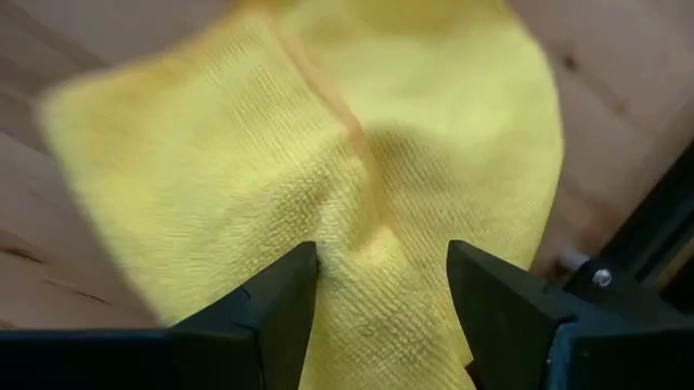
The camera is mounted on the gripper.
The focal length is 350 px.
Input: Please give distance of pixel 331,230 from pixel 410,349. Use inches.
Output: 1.7 in.
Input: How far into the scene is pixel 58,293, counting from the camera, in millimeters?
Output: 179 mm.
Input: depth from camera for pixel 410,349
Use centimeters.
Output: 10.8 cm.
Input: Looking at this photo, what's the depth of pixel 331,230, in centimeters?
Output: 10.8 cm.
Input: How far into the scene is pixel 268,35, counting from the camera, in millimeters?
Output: 137 mm.
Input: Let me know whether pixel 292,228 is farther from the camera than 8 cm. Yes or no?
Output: Yes.
